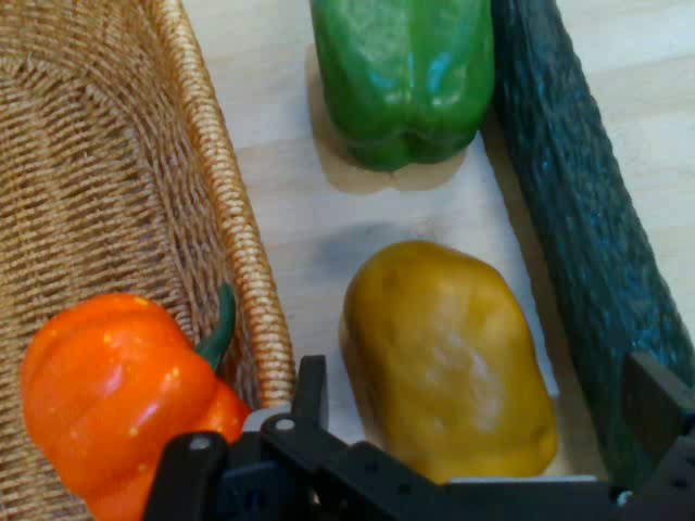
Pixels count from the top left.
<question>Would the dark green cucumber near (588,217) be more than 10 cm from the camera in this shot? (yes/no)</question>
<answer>yes</answer>
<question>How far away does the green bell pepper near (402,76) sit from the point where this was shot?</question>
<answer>23.1 cm or so.</answer>
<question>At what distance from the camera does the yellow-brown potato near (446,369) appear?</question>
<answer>20.1 cm, roughly.</answer>
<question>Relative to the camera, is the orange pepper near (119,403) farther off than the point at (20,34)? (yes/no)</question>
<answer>no</answer>
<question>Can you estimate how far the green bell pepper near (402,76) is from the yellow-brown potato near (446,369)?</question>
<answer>Around 10.3 cm.</answer>
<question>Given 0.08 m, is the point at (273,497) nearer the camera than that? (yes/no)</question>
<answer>no</answer>
